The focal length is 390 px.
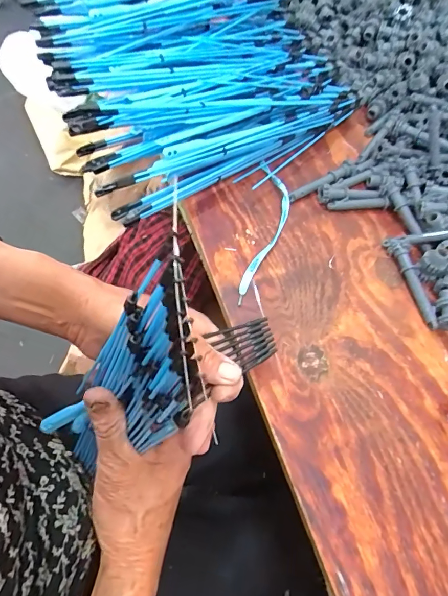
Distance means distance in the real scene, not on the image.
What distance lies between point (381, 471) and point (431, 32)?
0.629 metres

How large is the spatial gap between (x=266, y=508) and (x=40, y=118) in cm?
144.1

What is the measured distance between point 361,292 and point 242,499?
32.3 cm

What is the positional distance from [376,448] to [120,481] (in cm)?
20.2

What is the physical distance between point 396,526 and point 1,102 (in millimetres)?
1957

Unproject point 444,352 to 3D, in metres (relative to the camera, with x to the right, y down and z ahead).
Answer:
(0.214, 0.052, 0.377)

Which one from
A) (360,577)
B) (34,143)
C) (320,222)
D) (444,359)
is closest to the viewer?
(360,577)

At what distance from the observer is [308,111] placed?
0.478 meters

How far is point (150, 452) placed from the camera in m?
0.278

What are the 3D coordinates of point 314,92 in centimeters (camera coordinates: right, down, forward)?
(11.1, -25.1, 47.9)

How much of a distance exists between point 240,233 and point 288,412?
0.625 feet

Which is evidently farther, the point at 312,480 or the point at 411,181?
the point at 411,181

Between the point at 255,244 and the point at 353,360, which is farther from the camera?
the point at 255,244

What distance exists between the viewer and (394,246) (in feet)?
1.365

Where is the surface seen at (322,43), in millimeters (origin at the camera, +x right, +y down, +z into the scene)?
(149, -382, 587)

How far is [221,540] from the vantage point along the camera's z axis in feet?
1.678

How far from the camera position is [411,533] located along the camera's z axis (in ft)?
0.957

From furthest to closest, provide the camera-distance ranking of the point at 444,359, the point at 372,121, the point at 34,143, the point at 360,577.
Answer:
the point at 34,143 → the point at 372,121 → the point at 444,359 → the point at 360,577

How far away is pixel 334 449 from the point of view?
1.037 feet

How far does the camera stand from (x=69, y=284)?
0.286 metres

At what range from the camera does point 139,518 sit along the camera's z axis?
0.848 ft

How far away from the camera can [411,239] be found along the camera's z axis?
1.375 feet

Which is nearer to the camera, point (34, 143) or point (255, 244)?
point (255, 244)
